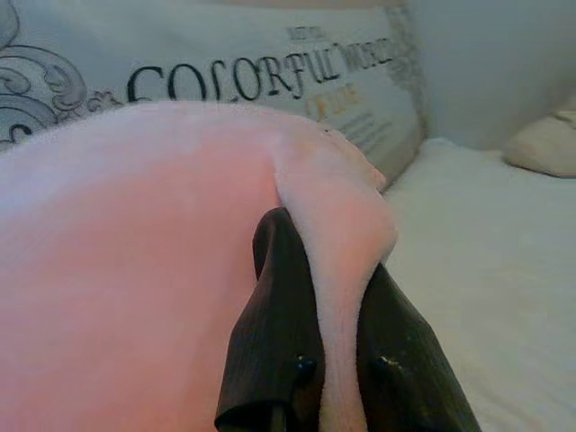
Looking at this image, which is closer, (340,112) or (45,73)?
(45,73)

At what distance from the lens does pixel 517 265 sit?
45.2cm

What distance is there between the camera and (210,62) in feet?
1.645

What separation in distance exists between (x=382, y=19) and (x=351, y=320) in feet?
3.234

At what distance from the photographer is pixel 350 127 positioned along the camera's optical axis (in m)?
0.742

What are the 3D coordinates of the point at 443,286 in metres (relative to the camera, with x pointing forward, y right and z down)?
(0.438, 0.187, 0.087)

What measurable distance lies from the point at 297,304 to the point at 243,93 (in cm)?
52.1

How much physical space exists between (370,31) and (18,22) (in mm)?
702

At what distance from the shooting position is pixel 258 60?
0.569m

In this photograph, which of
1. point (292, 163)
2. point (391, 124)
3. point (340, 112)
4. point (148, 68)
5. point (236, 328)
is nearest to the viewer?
point (236, 328)

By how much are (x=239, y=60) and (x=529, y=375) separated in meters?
0.512

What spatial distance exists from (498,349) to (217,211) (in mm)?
347

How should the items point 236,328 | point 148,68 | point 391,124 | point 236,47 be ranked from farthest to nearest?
point 391,124
point 236,47
point 148,68
point 236,328

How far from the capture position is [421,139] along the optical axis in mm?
903

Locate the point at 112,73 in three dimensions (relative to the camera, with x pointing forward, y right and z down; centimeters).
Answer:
(40.1, -19.1, -15.4)

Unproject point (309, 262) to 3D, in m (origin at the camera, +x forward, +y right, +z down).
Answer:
(0.072, 0.004, 0.010)

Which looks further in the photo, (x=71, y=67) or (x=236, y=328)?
(x=71, y=67)

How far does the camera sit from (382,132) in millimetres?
839

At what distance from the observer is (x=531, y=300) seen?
0.398 m

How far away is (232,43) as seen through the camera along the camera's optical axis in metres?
0.533

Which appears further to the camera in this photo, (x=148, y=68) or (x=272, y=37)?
(x=272, y=37)

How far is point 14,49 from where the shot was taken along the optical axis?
0.334 m

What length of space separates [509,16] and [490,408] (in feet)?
3.040
